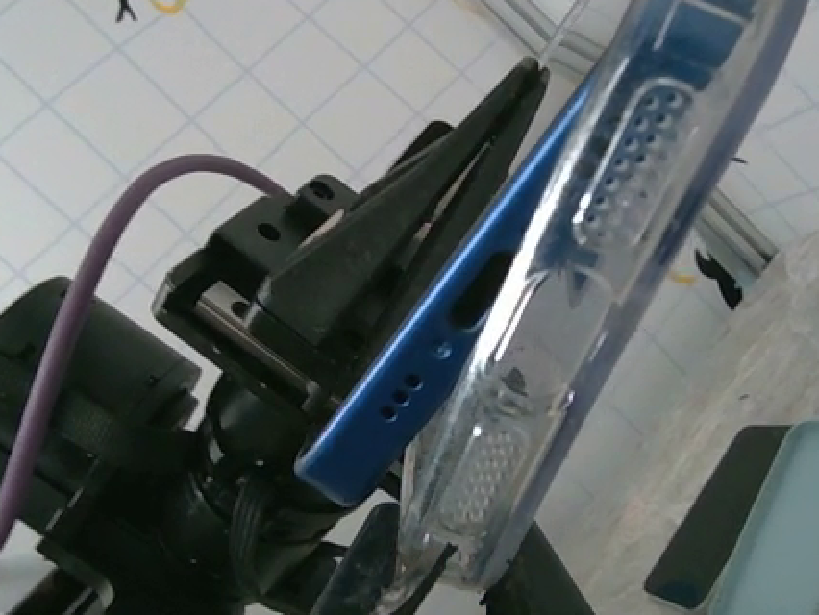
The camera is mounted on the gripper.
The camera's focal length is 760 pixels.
Query: Relative to where the pale green case at (x=804, y=533) is in the frame, is the phone case at (x=631, y=193) up or down?
Result: up
Query: Which horizontal direction in the frame leads the pale green case at (x=804, y=533) to the phone case at (x=631, y=193)?
Result: left
Query: Is the pale green case at (x=804, y=533) a place that the phone case at (x=631, y=193) reaches by moving closer to the camera or farther from the camera?
Result: farther
